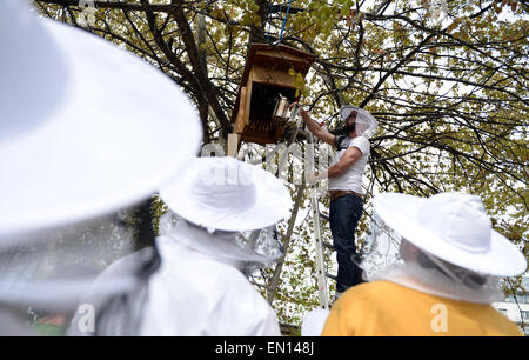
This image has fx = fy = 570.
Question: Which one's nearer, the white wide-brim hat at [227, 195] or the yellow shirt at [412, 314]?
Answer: the yellow shirt

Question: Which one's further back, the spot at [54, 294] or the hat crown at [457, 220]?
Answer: the hat crown at [457, 220]

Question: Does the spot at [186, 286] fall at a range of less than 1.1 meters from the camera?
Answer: no

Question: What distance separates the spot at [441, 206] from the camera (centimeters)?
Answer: about 167.2 centimeters

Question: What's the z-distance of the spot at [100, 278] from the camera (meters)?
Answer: about 1.321 meters

